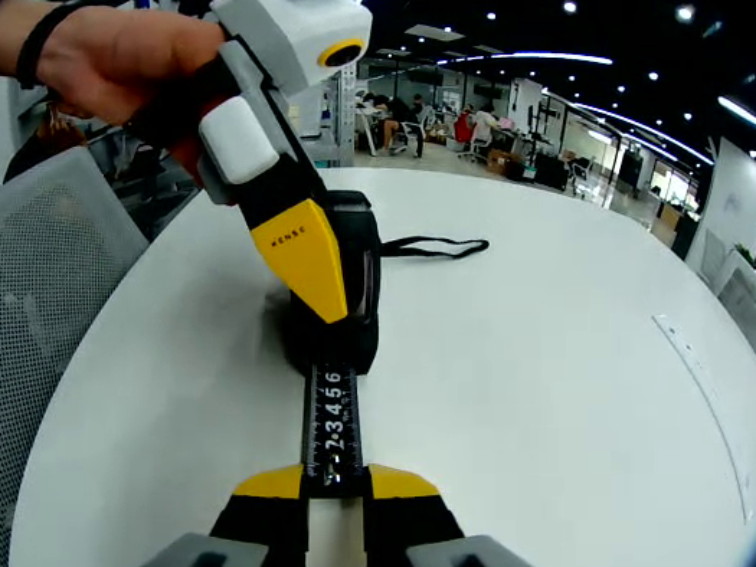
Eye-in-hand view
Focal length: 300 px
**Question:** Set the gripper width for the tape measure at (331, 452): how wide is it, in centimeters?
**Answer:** 2.4 centimeters

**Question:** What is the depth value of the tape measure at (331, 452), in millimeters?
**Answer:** 117 millimeters

